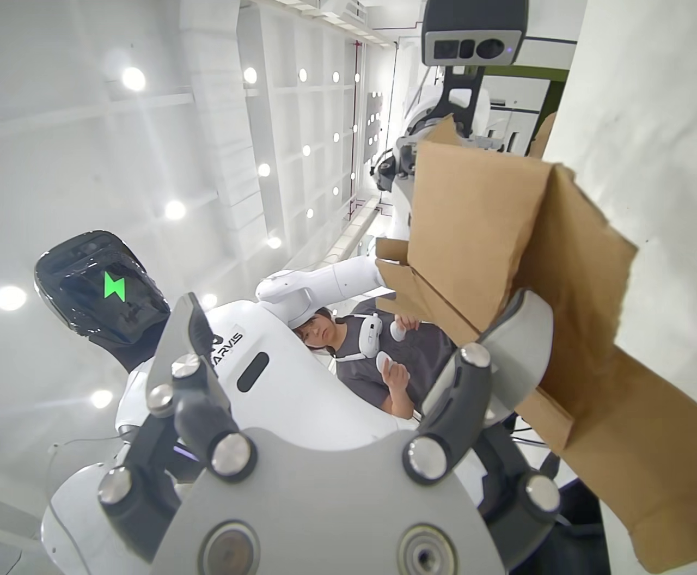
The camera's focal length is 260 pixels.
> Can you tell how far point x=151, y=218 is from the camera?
roughly 3.990 m
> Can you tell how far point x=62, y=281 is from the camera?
roughly 0.407 m
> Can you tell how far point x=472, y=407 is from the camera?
roughly 0.069 m
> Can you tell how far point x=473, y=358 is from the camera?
roughly 0.079 m
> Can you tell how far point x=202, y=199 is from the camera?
roughly 4.580 m
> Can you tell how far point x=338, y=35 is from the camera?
roughly 6.069 m
